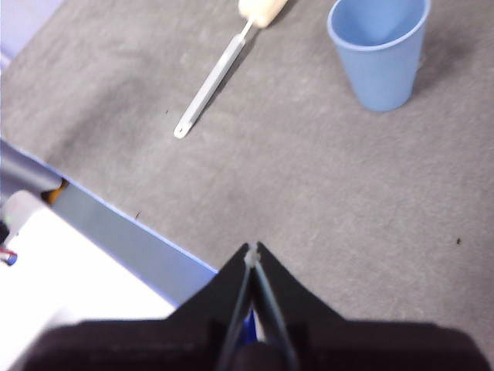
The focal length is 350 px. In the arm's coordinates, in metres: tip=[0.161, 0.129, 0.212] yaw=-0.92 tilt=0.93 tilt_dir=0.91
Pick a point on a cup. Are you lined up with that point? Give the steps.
Cup: at (379, 51)
Where the gripper would land, going straight down: (328, 327)
Error right in the image ≈ 0.076 m
Error up in the image ≈ 0.191 m
Image right, in the arm's axes = (cos(yaw), sin(yaw)) = (cos(-0.92), sin(-0.92)) = (0.606, -0.796)
Image up, in the arm's axes = (-sin(yaw), cos(yaw)) = (0.796, 0.606)
Move = error right × image right + error up × image up = 0.076 × (0.606, -0.796) + 0.191 × (0.796, 0.606) = (0.198, 0.055) m
New position = tip + move = (0.161, 0.129) + (0.198, 0.055) = (0.359, 0.184) m
Distance to move = √(0.198² + 0.055²) = 0.205 m
Lined up (within 0.02 m)? 0.205 ≥ 0.02, so no
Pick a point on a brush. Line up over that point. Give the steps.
Brush: at (211, 76)
Where the gripper would land, going straight down: (328, 327)
Error right in the image ≈ -0.120 m
Error up in the image ≈ 0.319 m
Image right, in the arm's axes = (cos(yaw), sin(yaw)) = (cos(-0.92), sin(-0.92)) = (0.606, -0.796)
Image up, in the arm's axes = (-sin(yaw), cos(yaw)) = (0.796, 0.606)
Move = error right × image right + error up × image up = -0.120 × (0.606, -0.796) + 0.319 × (0.796, 0.606) = (0.181, 0.289) m
New position = tip + move = (0.161, 0.129) + (0.181, 0.289) = (0.342, 0.418) m
Distance to move = √(0.181² + 0.289²) = 0.341 m
Lined up before the move (within 0.02 m)? 0.341 ≥ 0.02, so no
